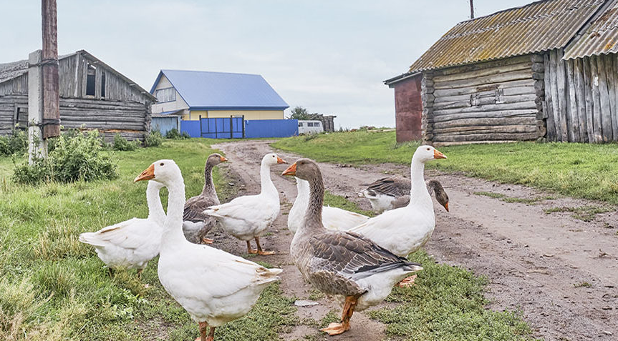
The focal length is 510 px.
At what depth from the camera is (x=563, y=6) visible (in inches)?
840

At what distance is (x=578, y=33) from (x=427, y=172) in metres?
9.01

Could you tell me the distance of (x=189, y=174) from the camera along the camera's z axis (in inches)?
594

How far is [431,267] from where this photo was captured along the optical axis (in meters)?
5.69

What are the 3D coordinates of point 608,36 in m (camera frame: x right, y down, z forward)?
(9.99, -4.50, 17.14)

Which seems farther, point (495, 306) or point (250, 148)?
point (250, 148)

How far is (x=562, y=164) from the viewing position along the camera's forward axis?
12893 millimetres

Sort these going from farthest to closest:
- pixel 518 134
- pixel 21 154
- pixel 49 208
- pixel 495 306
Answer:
1. pixel 518 134
2. pixel 21 154
3. pixel 49 208
4. pixel 495 306

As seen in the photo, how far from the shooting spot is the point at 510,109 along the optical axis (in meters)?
20.4

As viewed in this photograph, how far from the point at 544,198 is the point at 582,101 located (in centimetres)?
1022

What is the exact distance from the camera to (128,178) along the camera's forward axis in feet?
45.8

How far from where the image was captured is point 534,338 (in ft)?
12.9

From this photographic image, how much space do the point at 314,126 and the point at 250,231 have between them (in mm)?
46403

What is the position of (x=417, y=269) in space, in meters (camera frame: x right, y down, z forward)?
(0.85, 0.79, 4.08)

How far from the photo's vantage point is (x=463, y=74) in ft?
72.7

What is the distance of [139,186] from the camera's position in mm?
12077

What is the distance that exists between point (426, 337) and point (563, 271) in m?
2.46

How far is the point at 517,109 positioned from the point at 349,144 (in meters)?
11.3

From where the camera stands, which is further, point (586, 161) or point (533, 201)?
point (586, 161)

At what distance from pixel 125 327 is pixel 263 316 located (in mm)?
1207

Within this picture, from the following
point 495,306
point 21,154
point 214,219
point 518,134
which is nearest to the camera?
point 495,306

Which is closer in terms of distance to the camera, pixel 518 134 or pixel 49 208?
pixel 49 208

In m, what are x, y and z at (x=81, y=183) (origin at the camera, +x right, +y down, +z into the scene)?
(-5.39, 0.30, 12.02)
